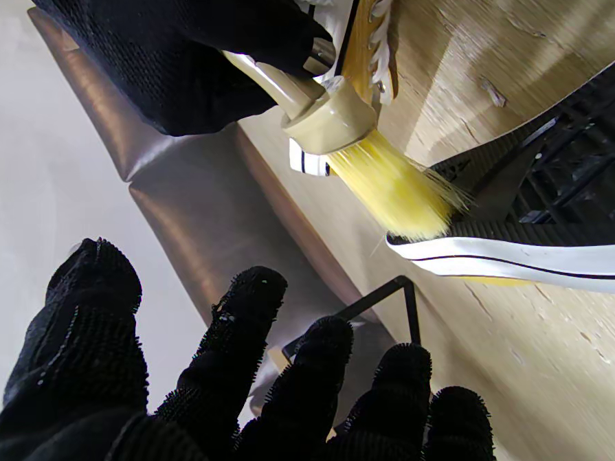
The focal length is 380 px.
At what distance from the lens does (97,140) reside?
2.075 ft

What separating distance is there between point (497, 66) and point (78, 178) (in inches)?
24.72

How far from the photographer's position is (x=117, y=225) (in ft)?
1.92

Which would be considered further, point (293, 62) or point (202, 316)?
point (202, 316)

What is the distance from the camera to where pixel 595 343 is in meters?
0.25

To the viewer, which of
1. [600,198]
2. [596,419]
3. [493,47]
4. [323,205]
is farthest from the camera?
[323,205]

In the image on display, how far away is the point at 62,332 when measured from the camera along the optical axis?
0.207 ft

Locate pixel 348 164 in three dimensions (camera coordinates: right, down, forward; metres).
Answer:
(0.018, -0.030, 0.181)

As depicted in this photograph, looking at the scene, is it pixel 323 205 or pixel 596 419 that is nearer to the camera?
pixel 596 419

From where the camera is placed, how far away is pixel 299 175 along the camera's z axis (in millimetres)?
544

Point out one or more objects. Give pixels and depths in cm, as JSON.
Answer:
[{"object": "brush", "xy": [359, 148], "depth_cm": 17.6}]

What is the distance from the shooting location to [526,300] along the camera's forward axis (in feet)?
0.91

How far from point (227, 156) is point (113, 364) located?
0.62 metres

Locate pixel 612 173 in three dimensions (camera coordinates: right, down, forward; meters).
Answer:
(0.083, -0.016, 0.119)

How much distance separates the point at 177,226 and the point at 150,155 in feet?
0.48

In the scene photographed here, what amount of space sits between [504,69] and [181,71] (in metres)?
0.16

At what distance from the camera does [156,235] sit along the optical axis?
0.59 metres

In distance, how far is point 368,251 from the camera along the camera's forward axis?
468mm
